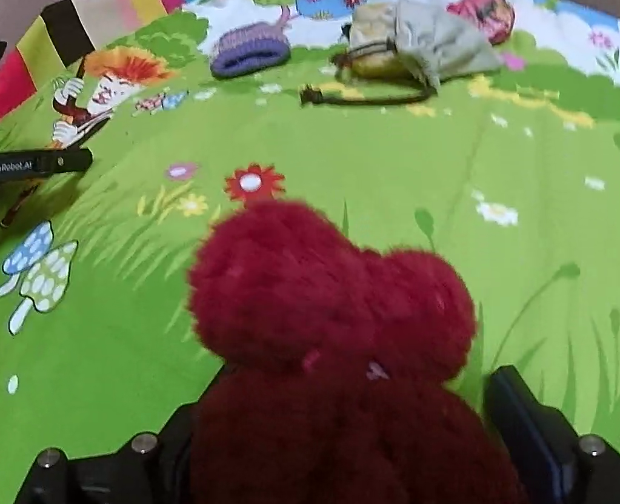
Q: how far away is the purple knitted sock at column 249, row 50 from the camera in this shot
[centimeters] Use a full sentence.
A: Along the camera's viewing axis, the purple knitted sock at column 249, row 50 is 30.4 cm out.
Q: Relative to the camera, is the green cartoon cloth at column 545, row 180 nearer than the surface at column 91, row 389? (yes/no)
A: no
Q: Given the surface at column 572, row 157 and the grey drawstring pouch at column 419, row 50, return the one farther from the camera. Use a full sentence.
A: Of the surface at column 572, row 157 and the grey drawstring pouch at column 419, row 50, the one with the larger depth is the grey drawstring pouch at column 419, row 50.
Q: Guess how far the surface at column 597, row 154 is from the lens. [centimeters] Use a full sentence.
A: The estimated depth of the surface at column 597, row 154 from the camera is 18.2 cm.
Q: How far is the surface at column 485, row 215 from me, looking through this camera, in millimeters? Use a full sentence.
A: The camera sees the surface at column 485, row 215 at a depth of 161 mm.
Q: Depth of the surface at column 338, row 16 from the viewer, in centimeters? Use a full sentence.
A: The camera sees the surface at column 338, row 16 at a depth of 40.6 cm.
